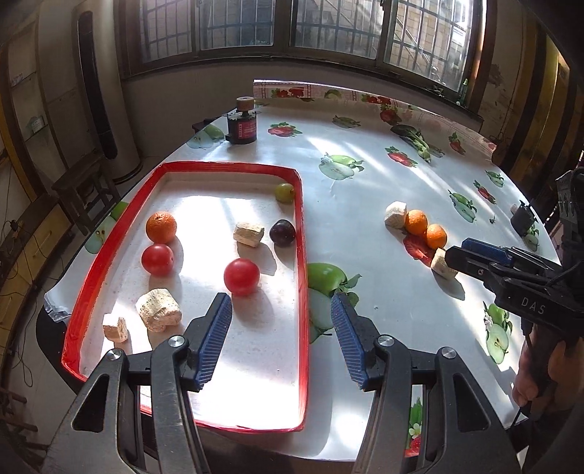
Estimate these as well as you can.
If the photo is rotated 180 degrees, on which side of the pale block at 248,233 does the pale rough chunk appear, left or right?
right
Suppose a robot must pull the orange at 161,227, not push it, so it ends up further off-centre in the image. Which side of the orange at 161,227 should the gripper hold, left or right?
left
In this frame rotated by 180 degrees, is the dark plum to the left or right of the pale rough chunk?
left
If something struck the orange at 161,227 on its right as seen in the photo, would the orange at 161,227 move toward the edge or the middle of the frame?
the edge
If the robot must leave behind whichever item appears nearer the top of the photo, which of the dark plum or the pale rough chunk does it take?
the pale rough chunk
